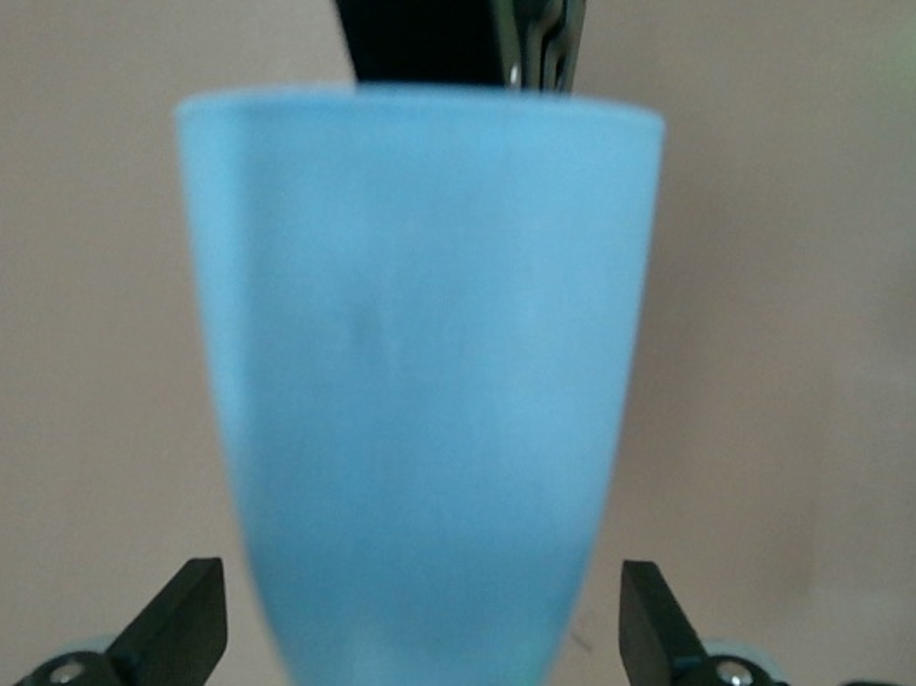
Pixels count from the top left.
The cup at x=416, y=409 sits 6.6 cm from the gripper's fingertips.
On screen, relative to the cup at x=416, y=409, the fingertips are lower.
